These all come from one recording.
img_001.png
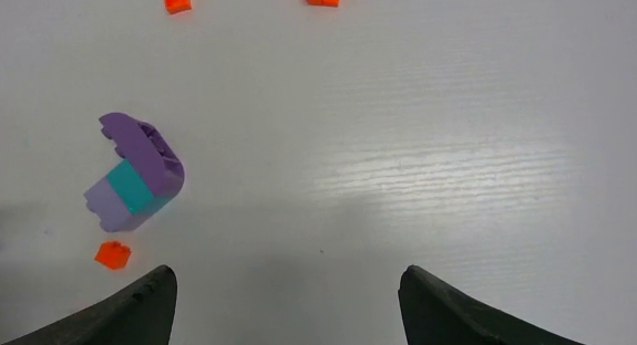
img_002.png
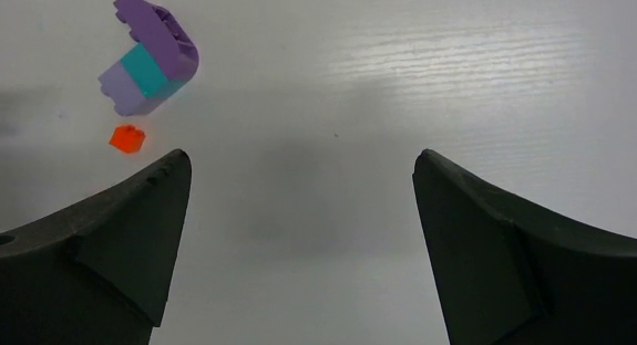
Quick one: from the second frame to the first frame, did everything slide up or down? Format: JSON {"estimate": "down"}
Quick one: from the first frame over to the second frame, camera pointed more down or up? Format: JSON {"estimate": "down"}
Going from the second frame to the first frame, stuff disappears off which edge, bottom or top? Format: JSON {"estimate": "bottom"}
